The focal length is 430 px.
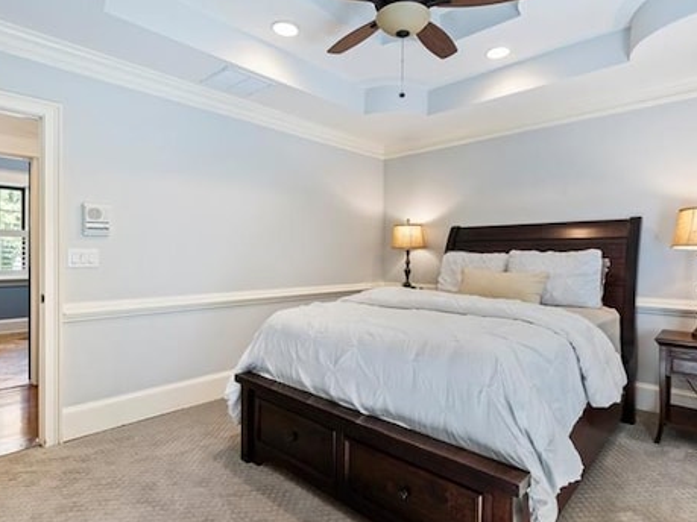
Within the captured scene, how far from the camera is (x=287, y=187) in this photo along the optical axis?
4.16 meters

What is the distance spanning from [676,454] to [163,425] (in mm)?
3383

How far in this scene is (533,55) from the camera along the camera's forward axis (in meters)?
3.19

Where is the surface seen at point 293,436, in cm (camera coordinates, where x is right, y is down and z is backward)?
(-28, 91, -221)

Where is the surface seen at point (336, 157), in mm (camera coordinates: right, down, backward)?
(-115, -1104, -4608)

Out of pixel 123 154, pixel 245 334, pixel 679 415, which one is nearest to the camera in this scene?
pixel 679 415

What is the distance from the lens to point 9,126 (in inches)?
148

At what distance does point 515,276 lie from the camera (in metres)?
3.14

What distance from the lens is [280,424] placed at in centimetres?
230

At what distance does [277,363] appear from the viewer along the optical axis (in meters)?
2.38

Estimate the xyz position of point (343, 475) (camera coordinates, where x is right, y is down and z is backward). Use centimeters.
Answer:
(-2, 100, -196)

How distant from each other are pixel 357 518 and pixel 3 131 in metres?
4.11

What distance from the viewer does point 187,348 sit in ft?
11.5

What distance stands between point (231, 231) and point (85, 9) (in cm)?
175

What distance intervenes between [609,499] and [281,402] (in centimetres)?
173

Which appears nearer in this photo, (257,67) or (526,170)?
(257,67)

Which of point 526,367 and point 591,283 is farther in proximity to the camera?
point 591,283

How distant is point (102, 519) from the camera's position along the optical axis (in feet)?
6.56

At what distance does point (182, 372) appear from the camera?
11.4ft

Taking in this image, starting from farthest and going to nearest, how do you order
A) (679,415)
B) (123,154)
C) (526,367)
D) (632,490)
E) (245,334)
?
(245,334) > (123,154) > (679,415) > (632,490) > (526,367)

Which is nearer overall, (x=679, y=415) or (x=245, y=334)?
(x=679, y=415)

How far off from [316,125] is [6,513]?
3.61m

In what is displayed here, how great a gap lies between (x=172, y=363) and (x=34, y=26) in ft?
7.71
